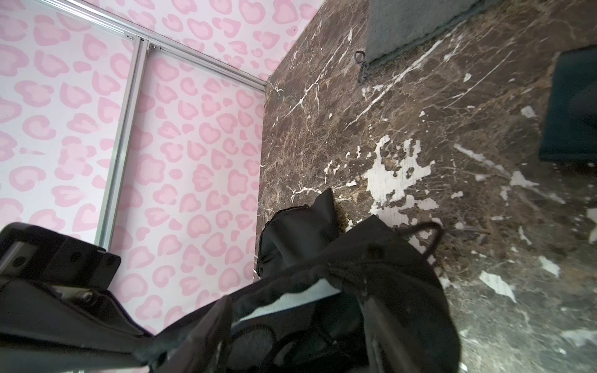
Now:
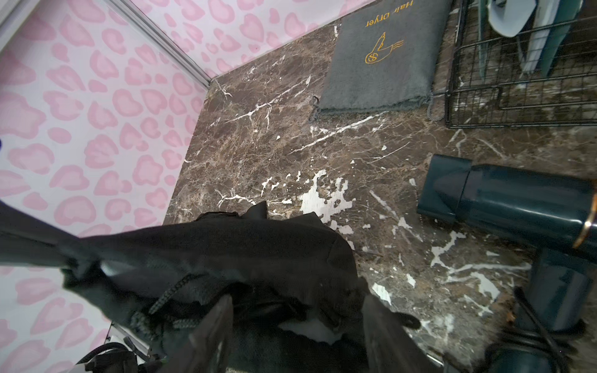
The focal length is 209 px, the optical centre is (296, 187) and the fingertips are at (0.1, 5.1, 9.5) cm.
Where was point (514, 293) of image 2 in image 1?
out of view
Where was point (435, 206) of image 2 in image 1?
[580, 142]
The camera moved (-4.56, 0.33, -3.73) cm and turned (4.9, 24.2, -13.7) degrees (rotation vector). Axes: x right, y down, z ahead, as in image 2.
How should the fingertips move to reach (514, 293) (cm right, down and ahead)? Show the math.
Match in image 1: out of view, so can't triangulate
Estimated depth ≈ 19.3 cm
Right of the camera ≈ 20.2 cm
Down from the camera ≈ 9.2 cm
From the fingertips = (right, down, depth) - fingertips = (20.2, 9.2, 19.3) - (0.1, 5.1, 9.5) = (20.1, 4.1, 9.8) cm
Between the fingers? no
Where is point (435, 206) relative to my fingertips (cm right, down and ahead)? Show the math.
Match in image 1: (580, 142)
Lens distortion: small
Corrected for the turn = (580, 142) rotated by (-4.9, -24.2, 13.7) degrees = (414, 210)
Disparity in x = 414 - 435 = -21 px
Pixels from centre = 414 - 296 = 118 px
Depth = (focal length * move right - pixels from centre * move ahead) / disparity = (209 * (-4.56) - 118 * (-3.73)) / (-21) = (-953.04 - (-440.14)) / (-21) = -512.9 / (-21) = 24.4 cm
Right of the camera = (x - centre x) * depth / focal length = (435 - 296) * 24.4 / 209 = 16.2 cm
Down from the camera = (y - centre y) * depth / focal length = (206 - 187) * 24.4 / 209 = 2.2 cm
From the fingertips = (right, down, depth) - fingertips = (16.2, 2.2, 24.4) - (0.1, 5.1, 9.5) = (16.1, -2.9, 14.9) cm
Between the fingers? no
